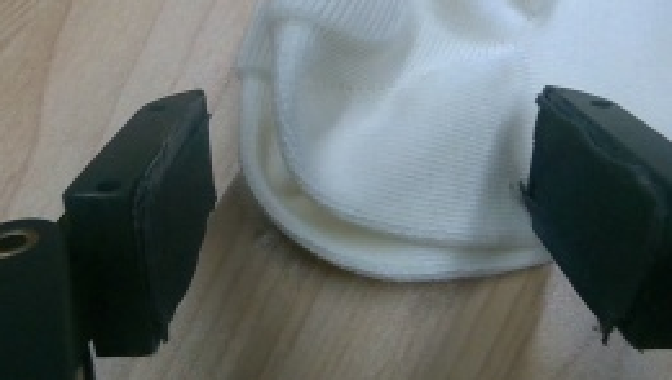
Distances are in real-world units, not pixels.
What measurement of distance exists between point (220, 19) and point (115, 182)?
0.220 feet

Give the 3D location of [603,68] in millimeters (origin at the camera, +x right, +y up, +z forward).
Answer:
(51, 23, 104)

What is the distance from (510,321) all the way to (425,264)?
20 mm

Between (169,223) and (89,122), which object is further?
(89,122)

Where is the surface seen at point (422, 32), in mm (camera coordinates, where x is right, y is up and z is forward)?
(15, 28, 98)

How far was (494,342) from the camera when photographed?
10.2cm

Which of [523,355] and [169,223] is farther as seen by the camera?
[523,355]

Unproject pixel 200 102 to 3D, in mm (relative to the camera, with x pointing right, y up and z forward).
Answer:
(-22, 15, 92)

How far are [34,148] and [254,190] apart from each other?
2.04 inches

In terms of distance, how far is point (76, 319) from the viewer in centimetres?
5.8

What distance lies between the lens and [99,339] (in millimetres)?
69

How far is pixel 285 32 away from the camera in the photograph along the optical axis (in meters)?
0.084

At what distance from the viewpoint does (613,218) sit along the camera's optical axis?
7.1 centimetres

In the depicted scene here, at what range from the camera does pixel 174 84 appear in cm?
11.8

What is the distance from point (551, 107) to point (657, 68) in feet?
0.114

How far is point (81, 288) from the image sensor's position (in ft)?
0.219

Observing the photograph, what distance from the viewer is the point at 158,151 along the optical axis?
0.075 metres

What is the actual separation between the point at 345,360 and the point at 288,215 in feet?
0.093

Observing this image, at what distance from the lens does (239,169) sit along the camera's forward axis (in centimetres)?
11.2

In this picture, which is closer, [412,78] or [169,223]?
[169,223]
